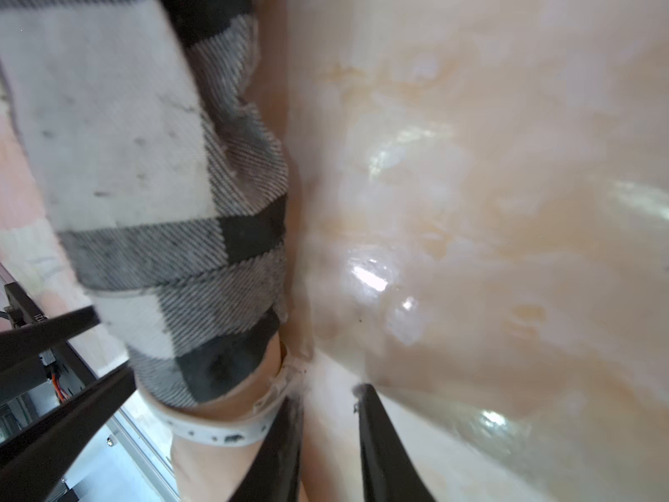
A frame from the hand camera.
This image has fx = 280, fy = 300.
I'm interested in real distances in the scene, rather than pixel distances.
<question>How far from point (x=215, y=293) is point (x=581, y=467)?</question>
<answer>approximately 10.3cm</answer>
<question>In terms of depth, which comes first from the camera: point (x=330, y=451) or point (x=185, y=213)?</question>
<answer>point (x=185, y=213)</answer>
<question>Give me the depth of point (x=322, y=249).</question>
<answer>approximately 9.6cm</answer>
<question>What's the depth of point (x=215, y=293) in this frame?</question>
<answer>approximately 6.3cm</answer>
<question>Could you estimate how far point (x=470, y=467) is from the camera?</question>
<answer>approximately 9.4cm</answer>
<question>Point (x=372, y=420) — depth?</question>
<answer>approximately 7.9cm</answer>
